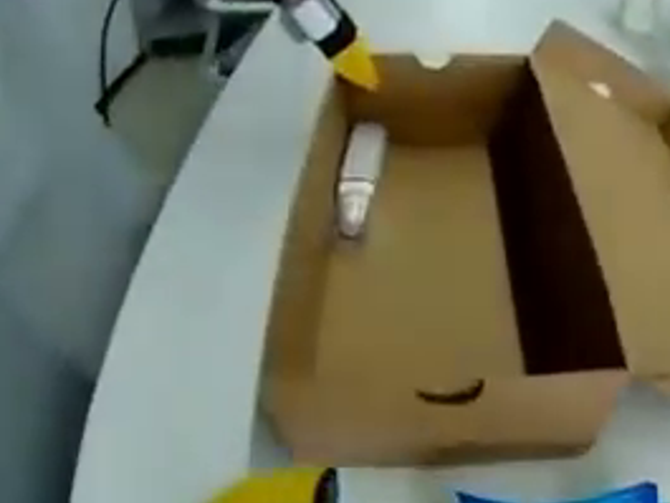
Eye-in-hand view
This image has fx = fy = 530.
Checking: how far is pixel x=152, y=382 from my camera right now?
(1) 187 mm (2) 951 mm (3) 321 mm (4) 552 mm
(3)
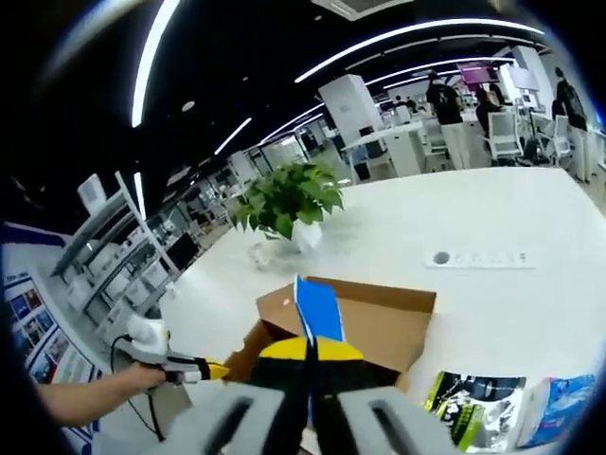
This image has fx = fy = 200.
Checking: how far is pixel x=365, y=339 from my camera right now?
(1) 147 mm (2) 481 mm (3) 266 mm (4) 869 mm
(3)
